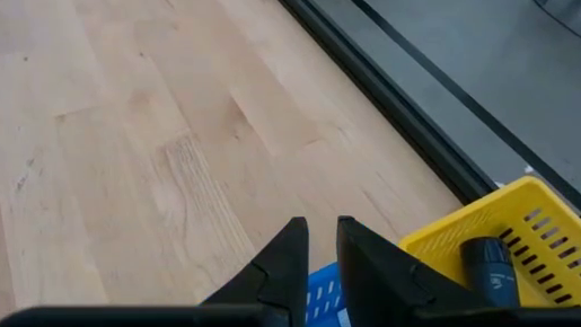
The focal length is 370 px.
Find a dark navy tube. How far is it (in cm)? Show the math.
Position in the image: (486, 271)
Opposite edges: (467, 279), (514, 267)
Size in the image = √((514 - 467)² + (279 - 267)²) = 49 px
Actual size ≈ 2.8 cm
Distance from the camera = focal length × actual size / size in the image = 370 × 2.8 / 49 = 21.1 cm
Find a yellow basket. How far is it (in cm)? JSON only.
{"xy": [537, 228], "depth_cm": 22.8}
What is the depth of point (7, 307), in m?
0.210
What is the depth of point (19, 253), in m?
0.228
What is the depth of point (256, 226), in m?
0.252
